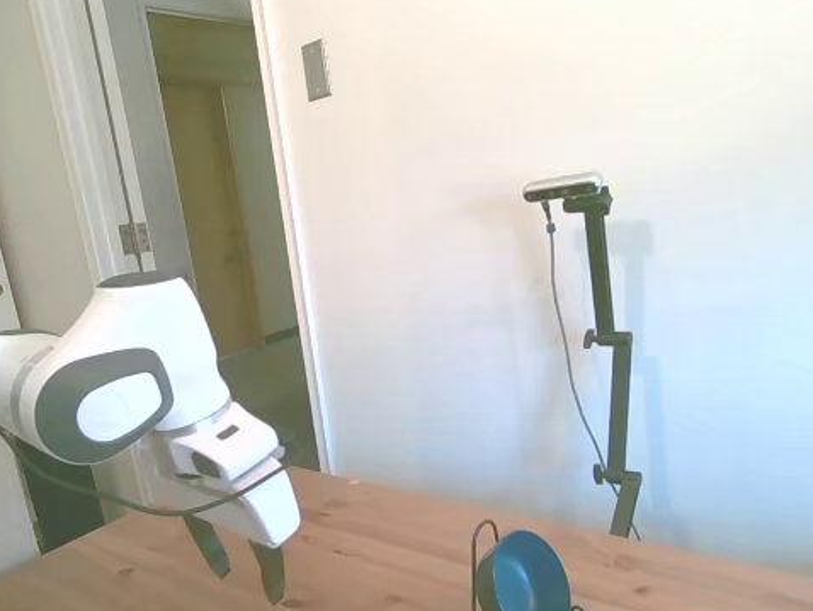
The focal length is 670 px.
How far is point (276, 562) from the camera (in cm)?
66.8
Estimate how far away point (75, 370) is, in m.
0.508
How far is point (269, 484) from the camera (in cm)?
59.4
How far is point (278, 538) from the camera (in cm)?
60.4
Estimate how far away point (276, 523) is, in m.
0.599
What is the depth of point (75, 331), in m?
0.541
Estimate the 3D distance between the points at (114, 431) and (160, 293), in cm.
12.0
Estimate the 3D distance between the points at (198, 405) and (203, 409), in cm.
0.6
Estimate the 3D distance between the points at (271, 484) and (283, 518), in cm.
3.5
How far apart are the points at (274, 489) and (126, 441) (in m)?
0.137
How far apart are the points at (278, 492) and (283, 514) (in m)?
0.021
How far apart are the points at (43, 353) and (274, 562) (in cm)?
29.5
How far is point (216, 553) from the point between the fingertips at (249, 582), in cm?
4.8
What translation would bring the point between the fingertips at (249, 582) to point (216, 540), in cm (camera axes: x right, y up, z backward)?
-3.7, 4.3, -1.1
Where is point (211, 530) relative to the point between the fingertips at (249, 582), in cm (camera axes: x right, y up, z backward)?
-4.1, 5.6, -0.4
